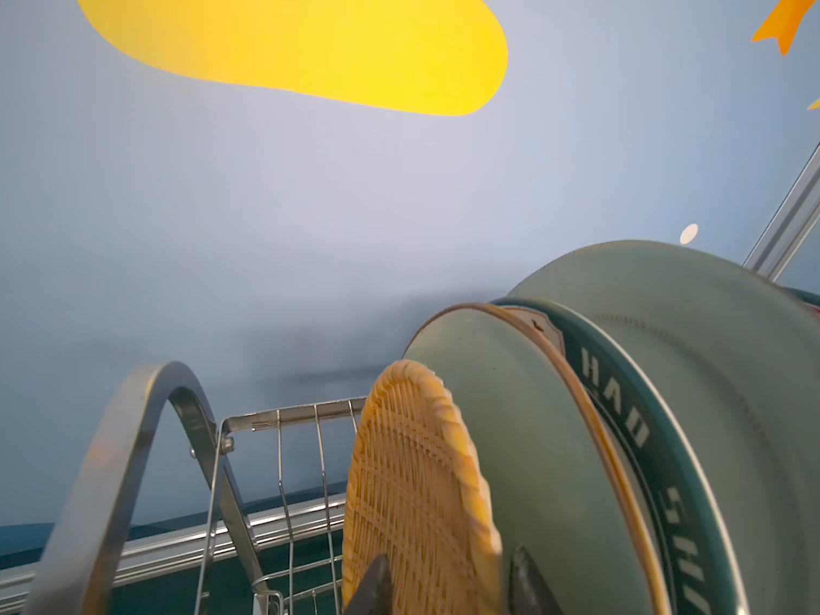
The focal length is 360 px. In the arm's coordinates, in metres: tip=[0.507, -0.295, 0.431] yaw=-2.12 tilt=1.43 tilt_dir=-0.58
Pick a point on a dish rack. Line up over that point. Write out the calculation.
Dish rack: pixel (67, 601)
Going straight down, the gripper lands at: (448, 557)
Offset right in the picture ≈ -0.090 m
Offset up in the picture ≈ -0.010 m
Picture right, in the arm's axes = (cos(yaw), sin(yaw)) = (cos(-2.12), sin(-2.12)) = (-0.522, -0.853)
Picture up, in the arm's axes = (-sin(yaw), cos(yaw)) = (0.853, -0.522)
Move = offset right × picture right + offset up × picture up = -0.090 × (-0.522, -0.853) + (-0.010) × (0.853, -0.522) = (0.038, 0.082) m
Target = tip + move = (0.507, -0.295) + (0.038, 0.082) = (0.545, -0.213) m
Length of the move = √(0.038² + 0.082²) = 0.090 m
Lined up to begin with (within 0.02 m)? 0.090 ≥ 0.02, so no
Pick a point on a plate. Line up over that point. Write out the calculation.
Plate: pixel (715, 316)
Going straight down, the gripper lands at: (448, 557)
Offset right in the picture ≈ 0.084 m
Offset up in the picture ≈ 0.060 m
Picture right, in the arm's axes = (cos(yaw), sin(yaw)) = (cos(-2.12), sin(-2.12)) = (-0.522, -0.853)
Picture up, in the arm's axes = (-sin(yaw), cos(yaw)) = (0.853, -0.522)
Move = offset right × picture right + offset up × picture up = 0.084 × (-0.522, -0.853) + 0.060 × (0.853, -0.522) = (0.007, -0.103) m
Target = tip + move = (0.507, -0.295) + (0.007, -0.103) = (0.514, -0.398) m
Length of the move = √(0.007² + (-0.103)²) = 0.103 m
Lined up to begin with (within 0.02 m)? 0.103 ≥ 0.02, so no
